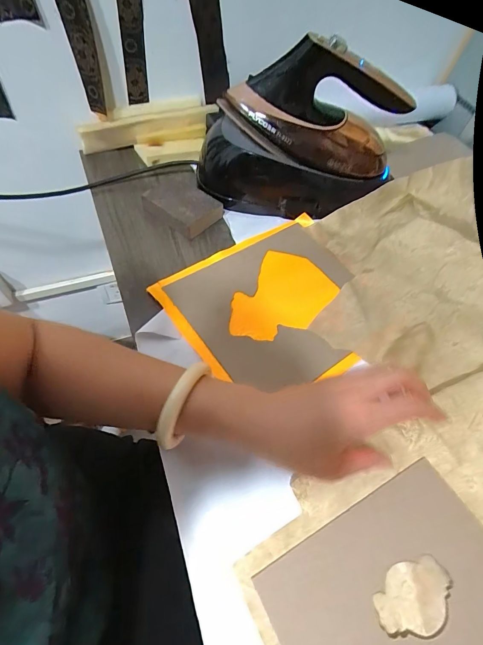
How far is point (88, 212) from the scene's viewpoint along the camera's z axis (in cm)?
63.2

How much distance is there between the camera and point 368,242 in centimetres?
50.7

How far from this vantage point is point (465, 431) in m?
0.34

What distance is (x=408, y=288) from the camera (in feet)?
1.50

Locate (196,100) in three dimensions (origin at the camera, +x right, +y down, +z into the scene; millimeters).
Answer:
(-75, -371, 569)

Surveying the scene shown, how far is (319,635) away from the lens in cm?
26.1

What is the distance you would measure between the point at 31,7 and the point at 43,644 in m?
0.58

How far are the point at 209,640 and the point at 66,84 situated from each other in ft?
2.02

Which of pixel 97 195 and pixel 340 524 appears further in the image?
pixel 97 195

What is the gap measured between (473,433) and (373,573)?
0.17m

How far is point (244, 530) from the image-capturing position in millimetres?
297

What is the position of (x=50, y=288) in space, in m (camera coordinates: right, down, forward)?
(-0.440, -0.078, 0.785)

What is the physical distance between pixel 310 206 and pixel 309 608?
0.47 meters

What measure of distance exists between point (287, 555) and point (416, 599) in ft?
0.35

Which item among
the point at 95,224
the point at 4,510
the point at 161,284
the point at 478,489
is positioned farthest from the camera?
the point at 95,224

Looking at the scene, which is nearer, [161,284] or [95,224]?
[161,284]

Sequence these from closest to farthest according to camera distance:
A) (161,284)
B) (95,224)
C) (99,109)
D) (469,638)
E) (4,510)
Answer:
1. (4,510)
2. (469,638)
3. (161,284)
4. (99,109)
5. (95,224)

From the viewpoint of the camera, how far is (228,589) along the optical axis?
0.27 metres

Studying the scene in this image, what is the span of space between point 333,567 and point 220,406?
0.17 meters

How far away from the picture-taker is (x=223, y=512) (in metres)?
0.30

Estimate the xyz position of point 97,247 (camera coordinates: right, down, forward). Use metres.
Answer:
(-0.305, -0.160, 0.723)

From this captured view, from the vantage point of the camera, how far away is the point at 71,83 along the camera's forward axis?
44.7cm

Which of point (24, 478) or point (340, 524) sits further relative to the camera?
point (340, 524)
